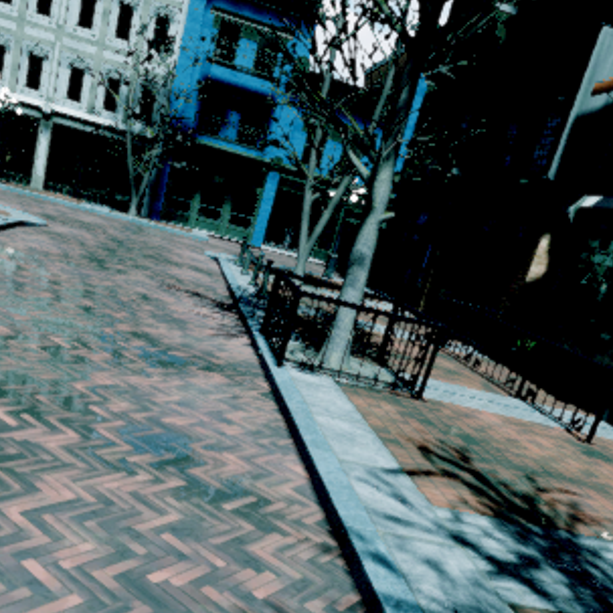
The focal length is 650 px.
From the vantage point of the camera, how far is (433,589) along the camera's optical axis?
3.74 metres

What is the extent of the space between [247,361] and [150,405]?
2.94m

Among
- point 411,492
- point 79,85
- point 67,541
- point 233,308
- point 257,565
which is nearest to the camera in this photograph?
point 67,541

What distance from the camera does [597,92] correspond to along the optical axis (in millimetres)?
13454

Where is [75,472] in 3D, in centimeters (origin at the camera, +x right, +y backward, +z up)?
(-159, -423, -115)

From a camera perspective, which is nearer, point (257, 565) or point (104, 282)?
point (257, 565)

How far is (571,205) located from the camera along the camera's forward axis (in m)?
14.2

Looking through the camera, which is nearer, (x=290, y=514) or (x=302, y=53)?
(x=290, y=514)

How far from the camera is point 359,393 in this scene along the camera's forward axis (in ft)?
27.0

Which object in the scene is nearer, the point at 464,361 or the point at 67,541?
the point at 67,541

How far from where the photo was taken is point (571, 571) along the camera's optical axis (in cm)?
456

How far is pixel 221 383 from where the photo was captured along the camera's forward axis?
7400mm

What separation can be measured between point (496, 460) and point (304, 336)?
4.86 m

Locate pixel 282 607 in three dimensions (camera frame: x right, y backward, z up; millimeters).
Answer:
(-133, -3345, -1662)

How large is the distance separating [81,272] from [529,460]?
8.73m

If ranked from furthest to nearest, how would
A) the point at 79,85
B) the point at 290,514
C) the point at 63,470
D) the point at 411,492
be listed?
the point at 79,85
the point at 411,492
the point at 290,514
the point at 63,470

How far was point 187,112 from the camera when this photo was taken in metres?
30.9

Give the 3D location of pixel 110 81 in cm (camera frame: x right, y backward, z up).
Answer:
(-893, -3047, 983)

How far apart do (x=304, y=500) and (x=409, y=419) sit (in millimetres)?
3057

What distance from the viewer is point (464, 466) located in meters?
6.44

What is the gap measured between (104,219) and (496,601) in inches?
945

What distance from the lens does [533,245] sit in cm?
1484

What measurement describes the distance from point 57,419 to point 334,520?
2373mm
